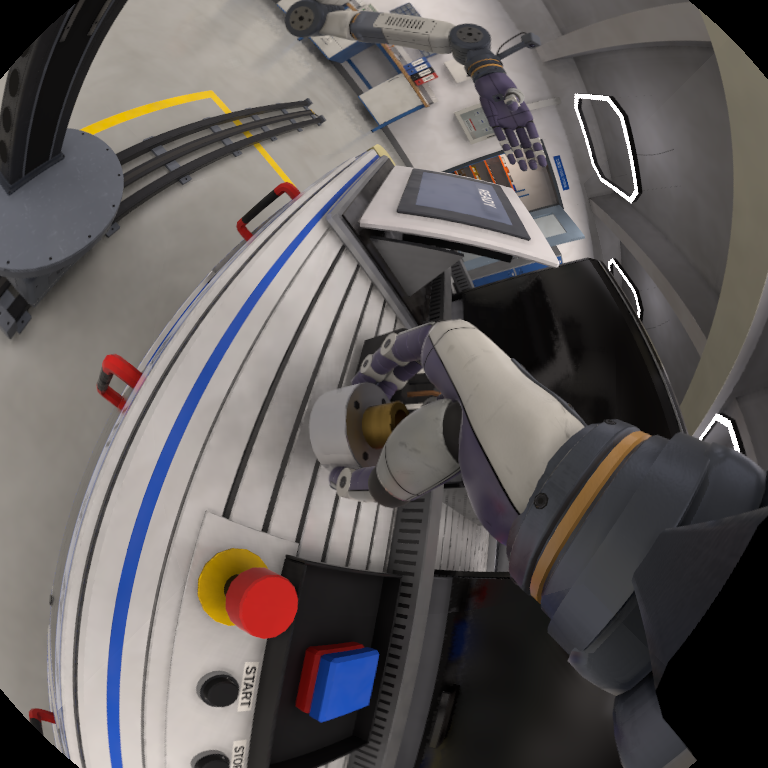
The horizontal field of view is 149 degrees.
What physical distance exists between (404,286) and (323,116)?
255.4 centimetres

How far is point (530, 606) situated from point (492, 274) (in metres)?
5.061

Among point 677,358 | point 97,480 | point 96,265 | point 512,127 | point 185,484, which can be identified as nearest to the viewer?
point 97,480

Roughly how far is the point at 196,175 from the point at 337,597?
4.760ft

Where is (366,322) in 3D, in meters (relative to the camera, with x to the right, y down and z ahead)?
(-0.019, -0.067, 0.315)

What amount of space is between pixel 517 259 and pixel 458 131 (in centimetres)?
233.0

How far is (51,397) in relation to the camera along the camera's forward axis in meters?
0.405

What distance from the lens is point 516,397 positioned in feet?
0.267

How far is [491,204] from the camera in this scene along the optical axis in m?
0.354

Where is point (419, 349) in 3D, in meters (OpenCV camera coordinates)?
(0.019, -0.018, 0.153)

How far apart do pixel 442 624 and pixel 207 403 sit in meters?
0.318

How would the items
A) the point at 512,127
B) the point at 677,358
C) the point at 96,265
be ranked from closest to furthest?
the point at 512,127, the point at 96,265, the point at 677,358

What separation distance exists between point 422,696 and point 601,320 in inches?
21.10

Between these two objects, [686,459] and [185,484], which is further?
[185,484]

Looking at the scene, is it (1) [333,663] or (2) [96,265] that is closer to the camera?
(1) [333,663]

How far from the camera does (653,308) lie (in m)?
3.155

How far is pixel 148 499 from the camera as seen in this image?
10.6cm

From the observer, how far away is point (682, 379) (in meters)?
2.601

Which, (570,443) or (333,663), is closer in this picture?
(570,443)

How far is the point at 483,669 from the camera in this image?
184 mm

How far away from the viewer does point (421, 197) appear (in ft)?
1.118

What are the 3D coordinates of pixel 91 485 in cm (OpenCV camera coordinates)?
(-16.1, 5.6, 9.8)

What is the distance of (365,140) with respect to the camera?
8.271 feet
